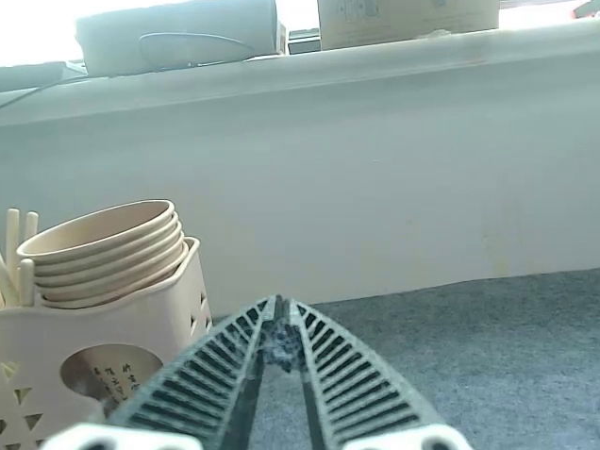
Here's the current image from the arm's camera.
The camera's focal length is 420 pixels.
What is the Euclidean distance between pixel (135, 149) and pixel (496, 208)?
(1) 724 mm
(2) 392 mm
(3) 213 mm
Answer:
2
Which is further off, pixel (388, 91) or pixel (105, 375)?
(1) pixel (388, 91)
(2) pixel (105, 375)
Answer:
1
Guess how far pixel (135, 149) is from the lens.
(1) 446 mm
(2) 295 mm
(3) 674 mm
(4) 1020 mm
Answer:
1
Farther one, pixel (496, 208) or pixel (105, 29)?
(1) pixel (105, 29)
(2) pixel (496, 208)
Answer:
2
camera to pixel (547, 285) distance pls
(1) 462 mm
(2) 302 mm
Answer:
1
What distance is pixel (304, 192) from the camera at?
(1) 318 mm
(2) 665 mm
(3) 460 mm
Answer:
3
